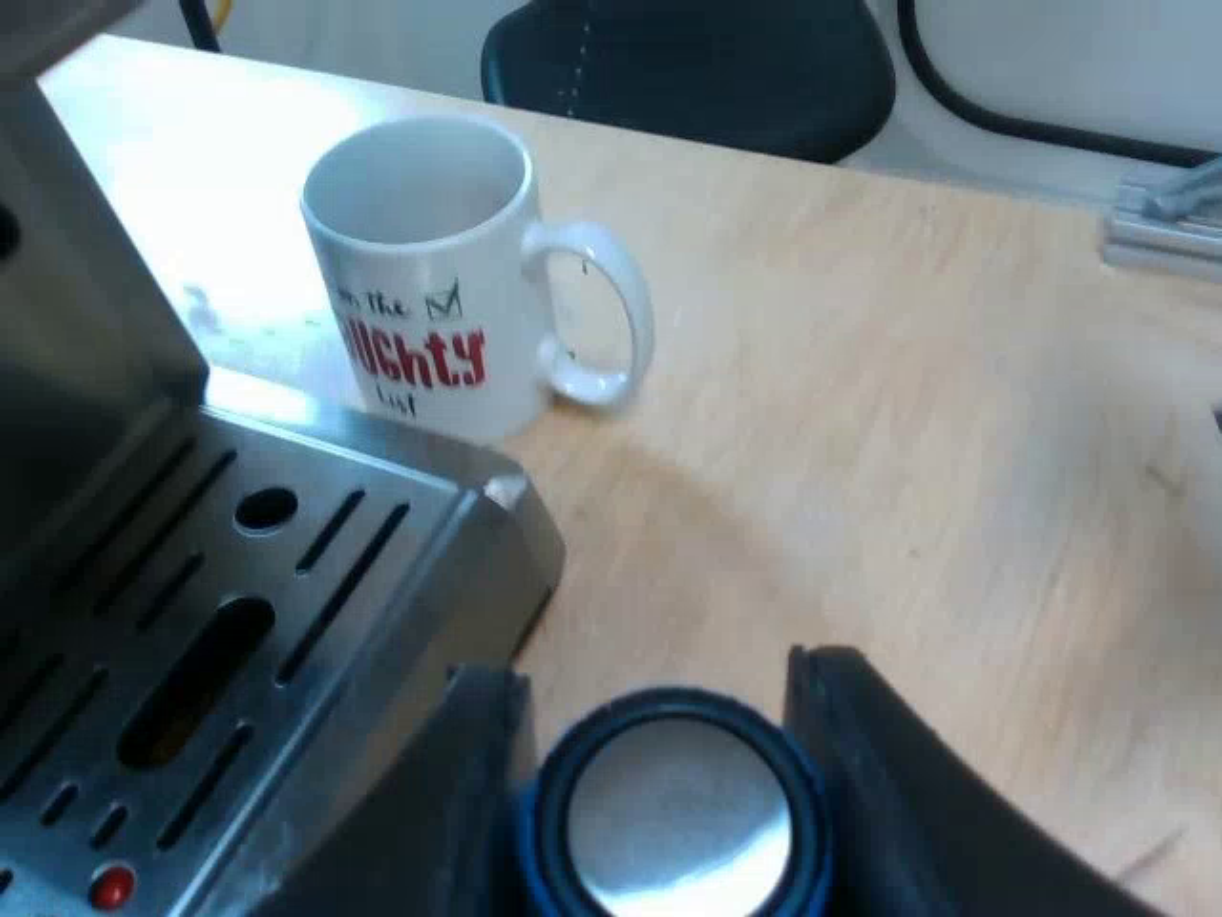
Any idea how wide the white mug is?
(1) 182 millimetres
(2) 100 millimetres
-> 2
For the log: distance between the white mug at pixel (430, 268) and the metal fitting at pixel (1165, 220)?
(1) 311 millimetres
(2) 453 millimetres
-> 1
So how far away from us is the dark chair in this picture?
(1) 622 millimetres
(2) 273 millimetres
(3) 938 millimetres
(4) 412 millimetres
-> 3
